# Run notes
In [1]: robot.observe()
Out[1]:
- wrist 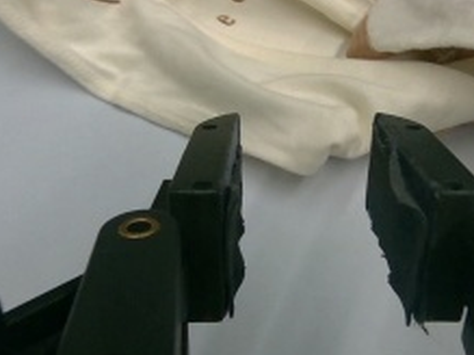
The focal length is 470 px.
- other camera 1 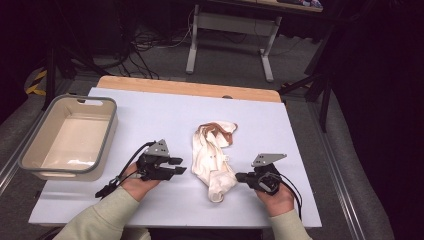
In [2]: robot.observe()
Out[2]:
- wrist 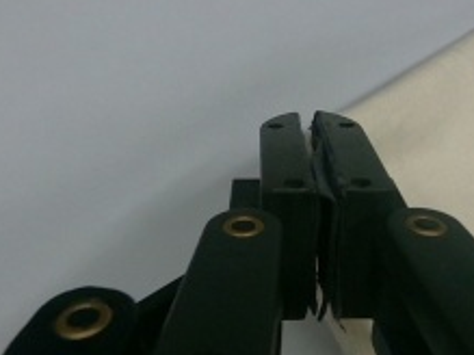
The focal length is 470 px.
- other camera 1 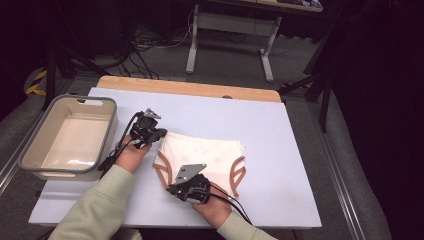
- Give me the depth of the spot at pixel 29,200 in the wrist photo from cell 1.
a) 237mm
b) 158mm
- b
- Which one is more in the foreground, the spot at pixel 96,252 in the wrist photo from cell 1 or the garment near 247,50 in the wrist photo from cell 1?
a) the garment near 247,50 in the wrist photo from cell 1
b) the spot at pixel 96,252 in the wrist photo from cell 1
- b
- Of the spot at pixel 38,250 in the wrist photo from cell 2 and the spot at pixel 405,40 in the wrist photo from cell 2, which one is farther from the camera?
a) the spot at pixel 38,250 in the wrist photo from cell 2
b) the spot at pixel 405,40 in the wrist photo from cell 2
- b
